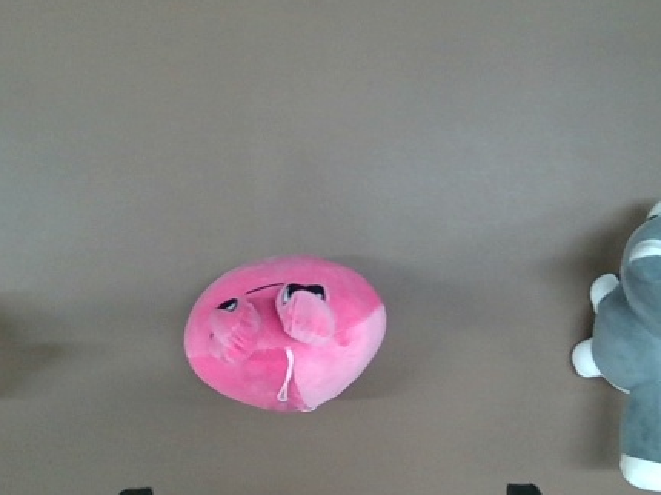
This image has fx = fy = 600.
Which is farther away in this picture, the spot at column 274, row 314 or the spot at column 202, row 33? The spot at column 202, row 33.
Straight-line distance, the spot at column 629, row 156 to the spot at column 79, row 180? Approx. 0.588 m.
Could you check if the spot at column 644, row 449 is closer to the camera than 0.32 m? Return a boolean. False
How far into the scene is the spot at column 629, row 156, counting from the camera? Approx. 0.611 m.
distance camera the spot at column 93, row 428 Approx. 0.674 m.
Could you work out the distance between the spot at column 197, row 239 and the spot at column 274, row 314? Approx. 0.207 m.
